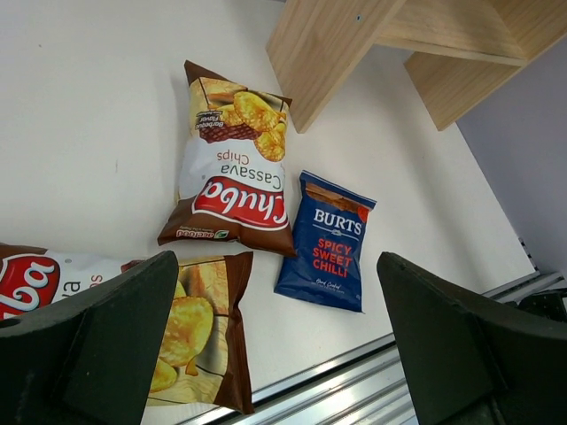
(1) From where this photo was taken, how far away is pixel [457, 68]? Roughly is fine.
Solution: 734 mm.
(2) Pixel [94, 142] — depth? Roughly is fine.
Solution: 449 mm.
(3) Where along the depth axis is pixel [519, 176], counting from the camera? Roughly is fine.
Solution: 804 mm.
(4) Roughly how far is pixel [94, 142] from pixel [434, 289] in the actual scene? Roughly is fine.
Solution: 471 mm.
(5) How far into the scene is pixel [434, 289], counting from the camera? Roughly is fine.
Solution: 100 mm.
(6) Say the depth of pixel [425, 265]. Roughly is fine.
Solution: 606 mm.
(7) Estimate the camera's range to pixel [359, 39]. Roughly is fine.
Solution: 448 mm.
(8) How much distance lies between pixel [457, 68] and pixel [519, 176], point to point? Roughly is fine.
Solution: 297 mm.
